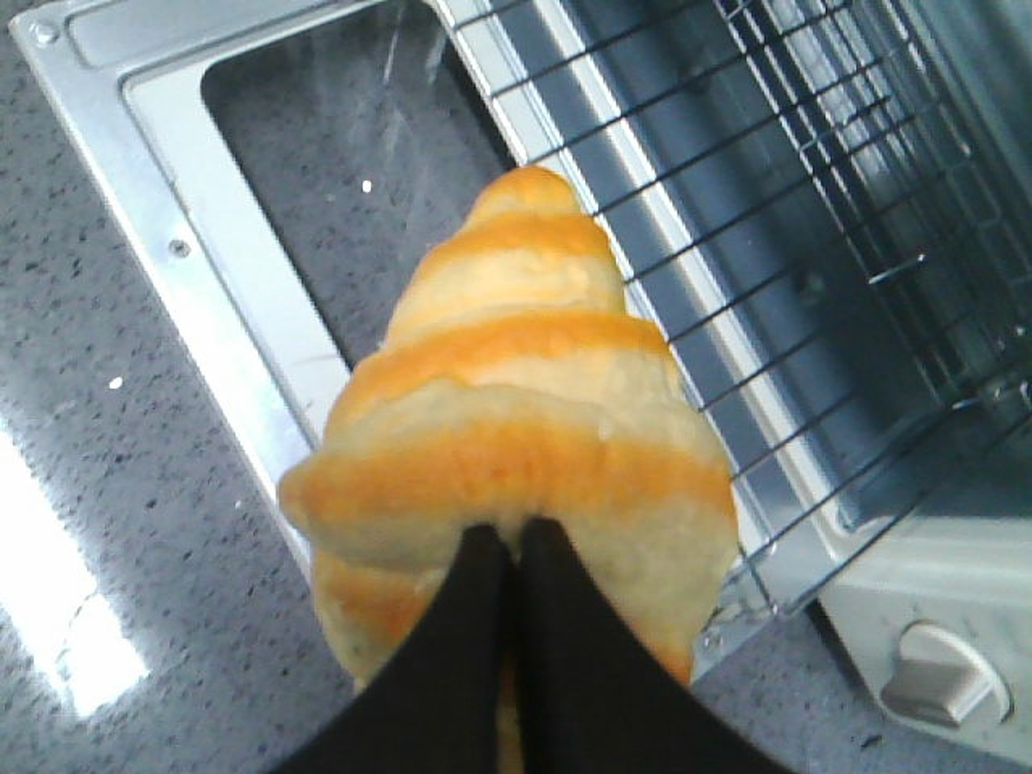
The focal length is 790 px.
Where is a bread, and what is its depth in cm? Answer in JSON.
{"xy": [516, 405], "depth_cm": 11.3}
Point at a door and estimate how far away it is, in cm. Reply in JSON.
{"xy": [178, 241], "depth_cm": 24.2}
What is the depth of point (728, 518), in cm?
12.9
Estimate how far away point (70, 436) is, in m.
0.254
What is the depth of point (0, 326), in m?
0.253
